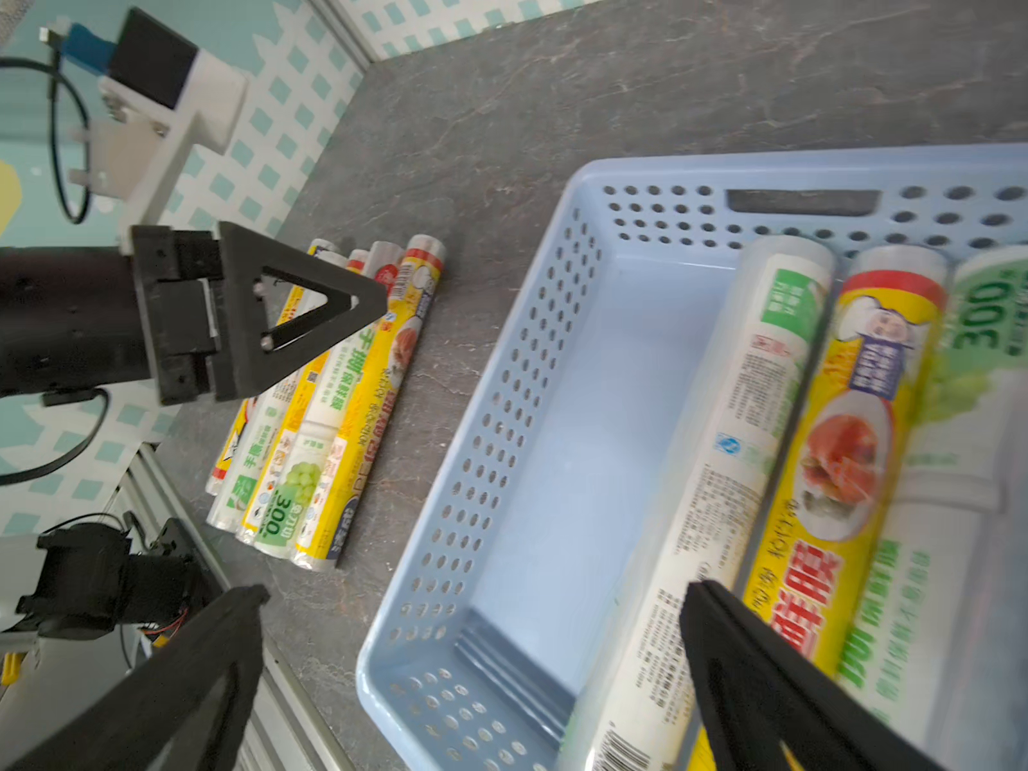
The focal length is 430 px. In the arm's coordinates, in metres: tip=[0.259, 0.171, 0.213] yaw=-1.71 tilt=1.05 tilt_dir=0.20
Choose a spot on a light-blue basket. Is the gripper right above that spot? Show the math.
Light-blue basket: pixel (484, 638)
Going straight down, the gripper lands at: (635, 624)
Error right in the picture ≈ -0.113 m
Error up in the picture ≈ -0.009 m
Picture right, in the arm's axes = (cos(yaw), sin(yaw)) = (cos(-1.71), sin(-1.71)) = (-0.139, -0.990)
Picture up, in the arm's axes = (-sin(yaw), cos(yaw)) = (0.990, -0.139)
Move = error right · picture right + error up · picture up = -0.113 · (-0.139, -0.990) + (-0.009) · (0.990, -0.139) = (0.007, 0.113) m
Target = tip + move = (0.259, 0.171) + (0.007, 0.113) = (0.266, 0.284) m
Length of the move = √(0.007² + 0.113²) = 0.113 m
Lined up (within 0.02 m)? 0.113 ≥ 0.02, so no
